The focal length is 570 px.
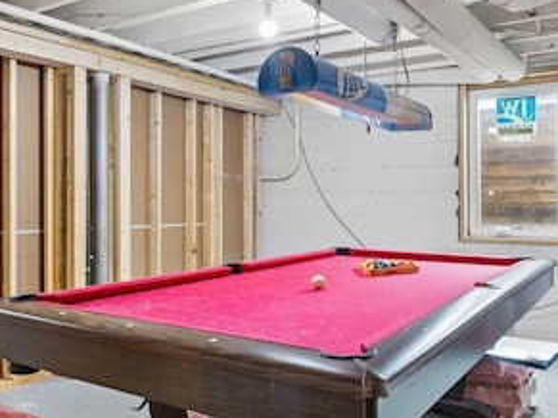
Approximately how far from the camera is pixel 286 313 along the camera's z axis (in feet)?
6.42

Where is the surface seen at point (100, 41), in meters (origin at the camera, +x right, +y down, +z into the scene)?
(-1.27, -1.19, 4.00)

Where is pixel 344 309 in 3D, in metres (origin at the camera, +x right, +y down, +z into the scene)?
(0.23, 0.36, 2.02)

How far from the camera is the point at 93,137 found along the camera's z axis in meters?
4.13

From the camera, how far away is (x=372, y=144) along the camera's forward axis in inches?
212

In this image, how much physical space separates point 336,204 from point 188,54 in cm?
202

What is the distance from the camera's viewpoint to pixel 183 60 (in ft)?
14.9

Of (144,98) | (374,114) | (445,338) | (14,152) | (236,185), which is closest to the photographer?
(445,338)

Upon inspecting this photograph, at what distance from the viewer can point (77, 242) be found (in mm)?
4000

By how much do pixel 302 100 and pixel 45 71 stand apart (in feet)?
7.89

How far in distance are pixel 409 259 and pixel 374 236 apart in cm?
170

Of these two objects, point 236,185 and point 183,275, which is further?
point 236,185

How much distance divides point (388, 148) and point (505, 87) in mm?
1128

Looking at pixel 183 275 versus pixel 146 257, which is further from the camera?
pixel 146 257

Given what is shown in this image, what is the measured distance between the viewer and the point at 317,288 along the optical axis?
2.51 metres

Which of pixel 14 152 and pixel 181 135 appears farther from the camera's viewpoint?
pixel 181 135

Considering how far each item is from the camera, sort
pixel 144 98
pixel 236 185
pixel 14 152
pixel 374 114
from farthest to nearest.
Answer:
pixel 236 185, pixel 144 98, pixel 14 152, pixel 374 114

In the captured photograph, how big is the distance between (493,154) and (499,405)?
2.47m

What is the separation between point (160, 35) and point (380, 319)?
9.93ft

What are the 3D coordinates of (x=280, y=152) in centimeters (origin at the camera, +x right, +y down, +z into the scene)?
(2, -60, 595)

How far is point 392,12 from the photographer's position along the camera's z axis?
2.65 metres

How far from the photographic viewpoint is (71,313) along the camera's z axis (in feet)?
5.84

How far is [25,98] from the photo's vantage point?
3.92m
